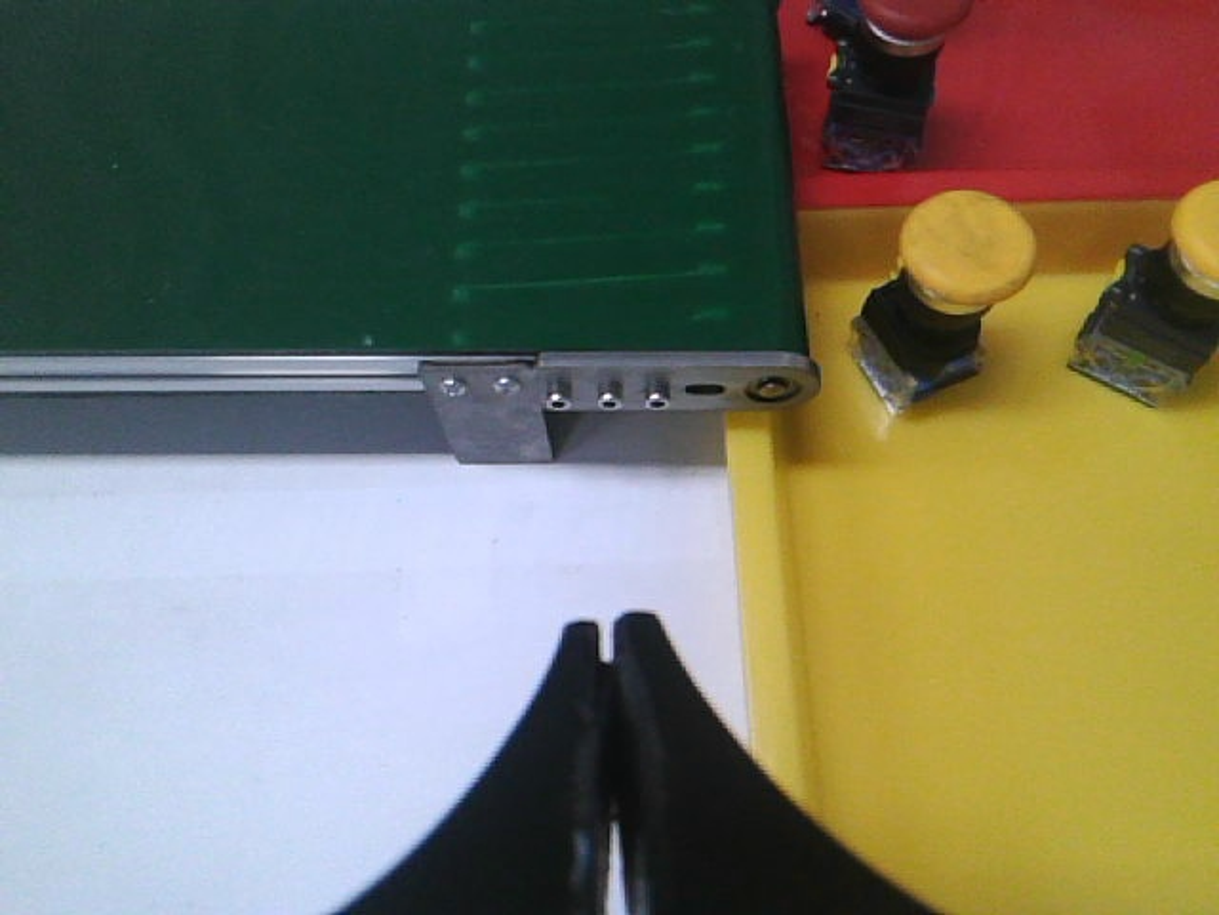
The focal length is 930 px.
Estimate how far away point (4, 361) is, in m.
0.270
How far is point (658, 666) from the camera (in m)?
0.098
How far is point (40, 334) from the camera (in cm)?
27.3
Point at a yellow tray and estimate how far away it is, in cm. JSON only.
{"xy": [979, 572], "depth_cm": 30.3}
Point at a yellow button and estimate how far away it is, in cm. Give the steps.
Pixel: (966, 246)
Edges: (911, 276), (1023, 220)
Size in the image = √((1023 - 911)² + (276 - 220)²) = 125 px
Physical size ≈ 3.7 cm
Distance = focal length · physical size / size in the image = 930 · 3.7 / 125 = 27.5 cm
